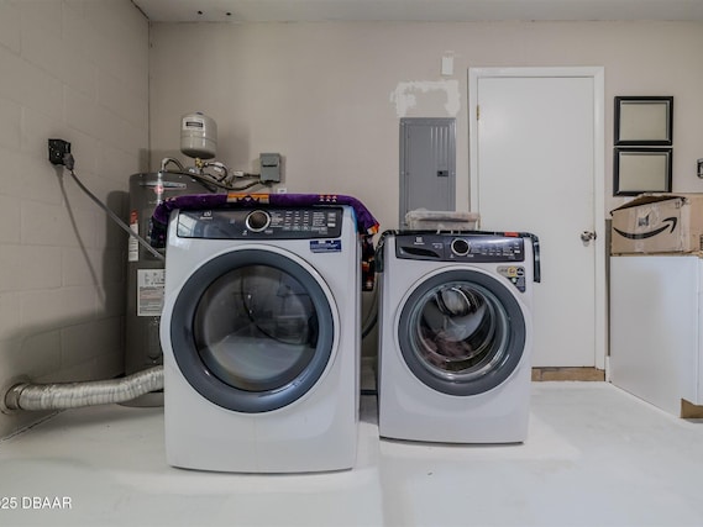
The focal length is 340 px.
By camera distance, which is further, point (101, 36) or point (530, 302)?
point (101, 36)

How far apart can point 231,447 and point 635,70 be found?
3.16m

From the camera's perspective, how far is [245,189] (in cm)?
232

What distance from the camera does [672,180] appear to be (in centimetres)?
214

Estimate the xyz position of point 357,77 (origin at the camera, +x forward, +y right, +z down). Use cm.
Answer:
(227, 5, -126)

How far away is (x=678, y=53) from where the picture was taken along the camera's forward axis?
2.14 meters

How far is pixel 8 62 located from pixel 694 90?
148 inches

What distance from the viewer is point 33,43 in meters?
1.52

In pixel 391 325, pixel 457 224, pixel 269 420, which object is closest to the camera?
pixel 269 420

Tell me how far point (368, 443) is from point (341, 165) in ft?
5.52

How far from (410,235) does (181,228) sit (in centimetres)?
85

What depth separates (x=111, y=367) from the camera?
78.6 inches

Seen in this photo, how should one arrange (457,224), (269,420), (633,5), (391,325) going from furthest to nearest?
1. (633,5)
2. (457,224)
3. (391,325)
4. (269,420)

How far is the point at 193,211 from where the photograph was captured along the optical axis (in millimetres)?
1183

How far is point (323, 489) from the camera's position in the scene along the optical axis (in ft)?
3.53

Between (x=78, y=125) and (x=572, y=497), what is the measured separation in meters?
2.60

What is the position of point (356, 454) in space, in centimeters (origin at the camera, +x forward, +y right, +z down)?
(124, 2, 71)

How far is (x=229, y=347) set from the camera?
1.21 metres

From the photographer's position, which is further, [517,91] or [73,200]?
[517,91]

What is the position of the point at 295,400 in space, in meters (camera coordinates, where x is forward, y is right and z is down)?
(1.11, -0.18, 0.45)

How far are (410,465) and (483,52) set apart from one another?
8.07ft

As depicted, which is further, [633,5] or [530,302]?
[633,5]

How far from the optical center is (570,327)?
7.04ft
